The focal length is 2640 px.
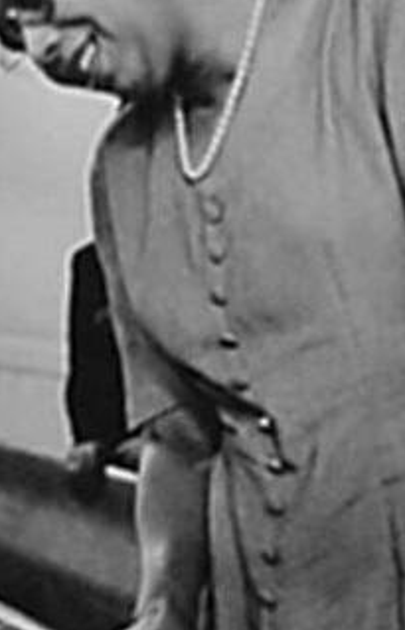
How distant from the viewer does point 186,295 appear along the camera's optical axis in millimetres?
2298

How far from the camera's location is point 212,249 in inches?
90.5

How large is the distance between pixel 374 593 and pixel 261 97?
449mm

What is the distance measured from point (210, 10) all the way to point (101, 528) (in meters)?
0.46

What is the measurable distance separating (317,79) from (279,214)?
0.12 metres

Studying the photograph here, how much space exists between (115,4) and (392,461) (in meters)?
0.47

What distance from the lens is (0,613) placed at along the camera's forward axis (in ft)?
7.32

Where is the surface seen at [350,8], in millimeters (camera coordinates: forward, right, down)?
(2315, 129, -267)

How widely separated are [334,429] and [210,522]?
0.14 metres

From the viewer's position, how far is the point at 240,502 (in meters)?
2.32

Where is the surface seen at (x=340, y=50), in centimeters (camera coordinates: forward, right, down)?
(231, 12, -23)

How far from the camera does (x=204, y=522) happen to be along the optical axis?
2.32 meters

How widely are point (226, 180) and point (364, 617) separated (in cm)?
41

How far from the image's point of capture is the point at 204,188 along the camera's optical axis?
2.30 m

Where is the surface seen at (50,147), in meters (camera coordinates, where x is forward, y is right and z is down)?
(2.26, -0.13, -0.14)

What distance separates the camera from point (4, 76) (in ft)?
7.36

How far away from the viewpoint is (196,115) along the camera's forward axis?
7.54 ft

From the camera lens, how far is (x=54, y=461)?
2.25m
